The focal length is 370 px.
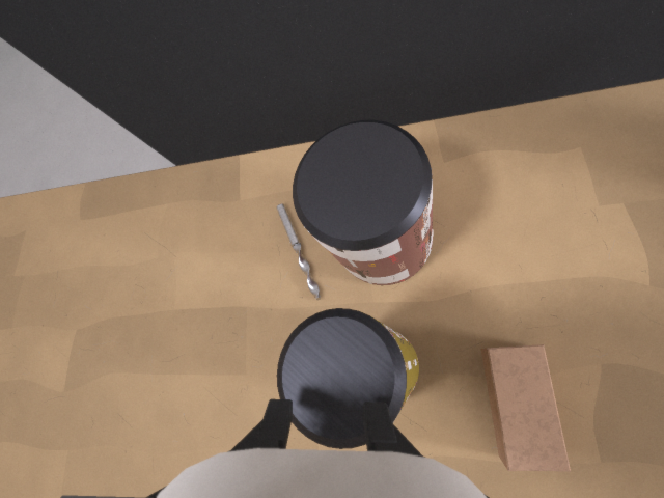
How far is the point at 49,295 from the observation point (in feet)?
1.201

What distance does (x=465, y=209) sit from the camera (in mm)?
283

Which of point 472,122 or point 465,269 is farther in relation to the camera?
point 472,122

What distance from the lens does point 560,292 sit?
0.252 meters

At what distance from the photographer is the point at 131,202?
1.215 ft

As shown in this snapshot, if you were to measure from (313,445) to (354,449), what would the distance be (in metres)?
0.029

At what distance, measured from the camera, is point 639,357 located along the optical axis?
0.759ft

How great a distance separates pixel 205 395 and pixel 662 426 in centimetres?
30.6

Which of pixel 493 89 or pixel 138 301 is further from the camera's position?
pixel 493 89

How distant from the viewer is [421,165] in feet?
0.603

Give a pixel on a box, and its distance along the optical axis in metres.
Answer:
(524, 409), 0.211 metres

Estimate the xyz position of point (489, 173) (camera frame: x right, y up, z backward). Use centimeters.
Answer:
(12.1, 5.8, -28.6)

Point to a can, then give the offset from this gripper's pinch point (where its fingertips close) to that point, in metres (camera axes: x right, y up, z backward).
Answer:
(343,375), offset (0.006, 0.008, -0.011)

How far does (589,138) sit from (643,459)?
0.212 m

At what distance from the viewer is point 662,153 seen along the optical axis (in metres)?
0.259

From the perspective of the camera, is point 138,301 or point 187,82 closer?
point 138,301

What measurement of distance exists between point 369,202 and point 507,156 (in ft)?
0.527

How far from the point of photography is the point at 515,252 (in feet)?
0.873

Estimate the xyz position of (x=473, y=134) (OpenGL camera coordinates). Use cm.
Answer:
(11.3, 9.2, -29.8)
